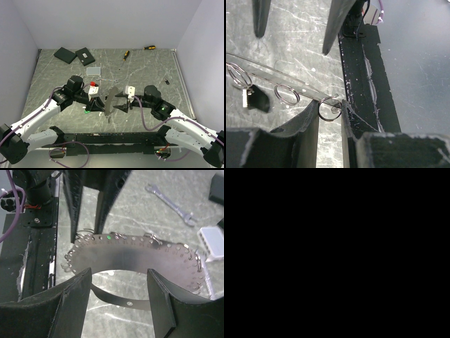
whats closer to the camera the point at [82, 288] or the point at [221, 201]
Return JSON. -> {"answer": "point at [82, 288]"}
whats closer to the camera the point at [78, 193] or the point at [82, 283]
Return JSON. -> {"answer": "point at [82, 283]"}
whats closer to the camera the point at [94, 182] or the point at [58, 266]
Return JSON. -> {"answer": "point at [94, 182]"}
Distance of the point at [17, 244] from camera < 200 millimeters? Return JSON. -> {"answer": false}
Estimate the distance that separates the point at [94, 182] and the point at [17, 244]. Report lengths in millimetres. A rough figure will do. Return JSON. -> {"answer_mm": 304}
Between the point at [58, 266] and the point at [82, 283], how far is it in millimetres? A rough figure will do. Return JSON. -> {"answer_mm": 277}
In three-dimensional space, how far apart are the point at [82, 288] and the point at [78, 193] in millimetres? A rough figure will do. Return JSON. -> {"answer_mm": 93}
